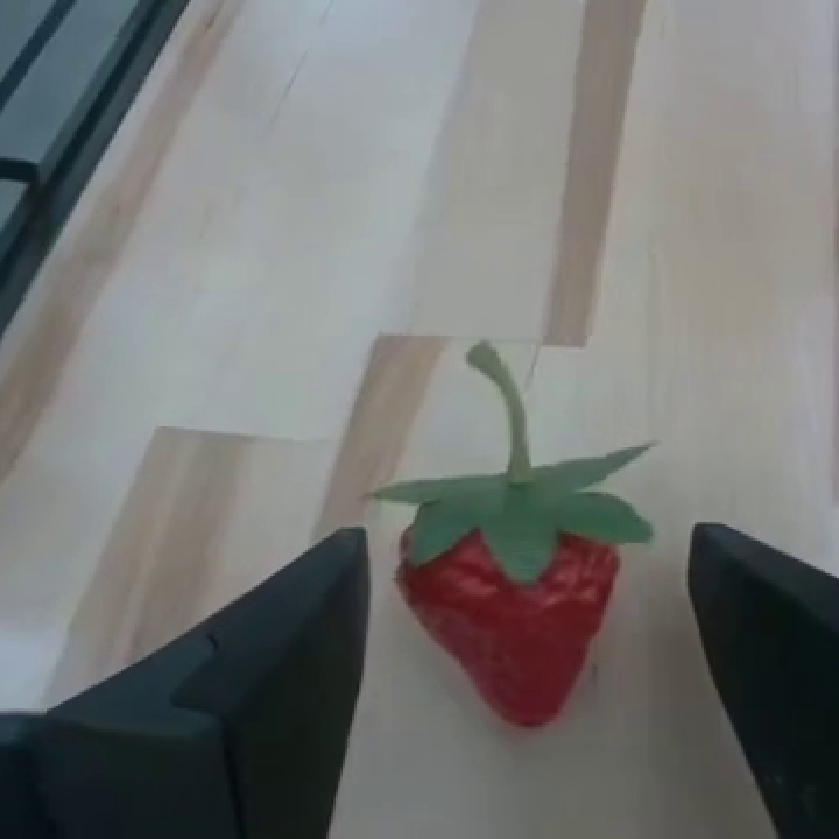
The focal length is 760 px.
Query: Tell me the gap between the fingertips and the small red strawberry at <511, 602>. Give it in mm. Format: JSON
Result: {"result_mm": 16}
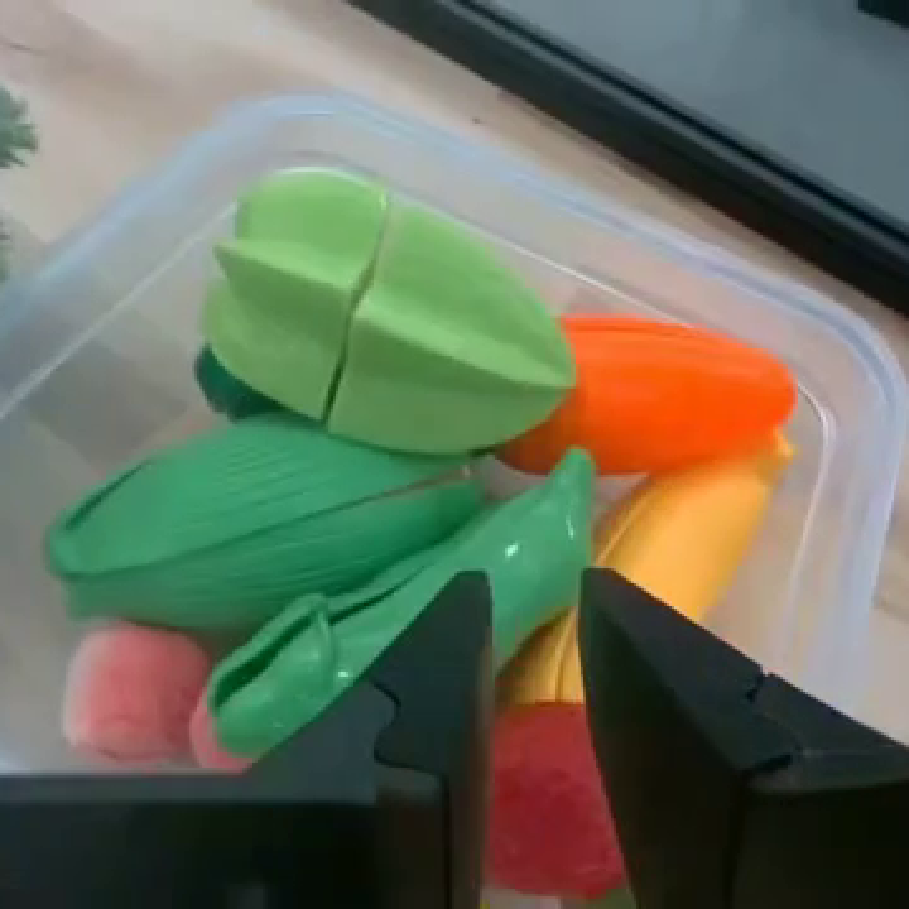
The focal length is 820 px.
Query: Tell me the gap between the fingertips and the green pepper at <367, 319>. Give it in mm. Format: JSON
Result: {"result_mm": 70}
